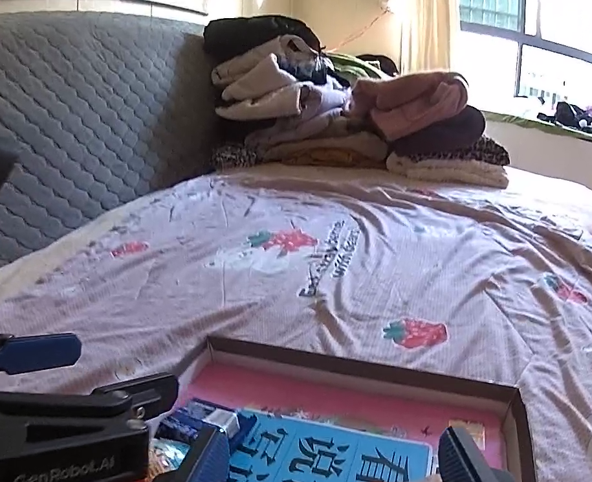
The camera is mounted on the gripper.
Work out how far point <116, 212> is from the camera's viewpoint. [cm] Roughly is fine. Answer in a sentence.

The range from the camera to point <116, 212> is 89 cm.

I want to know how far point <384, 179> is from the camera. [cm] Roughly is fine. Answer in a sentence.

Point <384, 179> appears at a camera distance of 109 cm.

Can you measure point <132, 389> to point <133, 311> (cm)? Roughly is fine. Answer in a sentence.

Measured in 3D, the distance from point <132, 389> to point <133, 311> is 36 cm.

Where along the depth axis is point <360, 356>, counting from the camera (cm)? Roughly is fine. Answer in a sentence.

Point <360, 356> is at a depth of 39 cm.

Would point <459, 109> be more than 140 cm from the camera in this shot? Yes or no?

No

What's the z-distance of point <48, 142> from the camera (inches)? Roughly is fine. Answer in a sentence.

The distance from the camera to point <48, 142> is 31 in.

